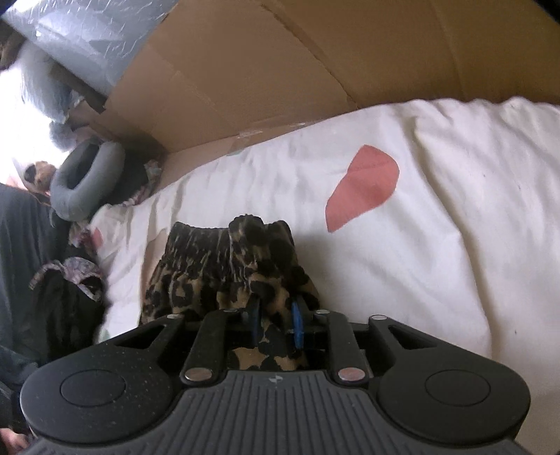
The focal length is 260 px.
Prompt: How far is point 488,290 from where the picture was taken in mm?
Response: about 105 millimeters

Prompt: the camera and point 305,346 less than 60 millimeters apart? Yes or no?
Response: no

Prompt: How far into the scene is point 322,92, counting from the camera in mm?
Response: about 241 millimeters

Prompt: Where along the depth axis is point 130,322, counting from the camera in mm?
Response: about 326 millimeters

Prompt: From the camera's viewpoint, is point 476,386 closer in than point 481,174? Yes or no?
Response: yes

Prompt: What's the camera's distance to point 470,348 in mm?
Response: about 97 millimeters

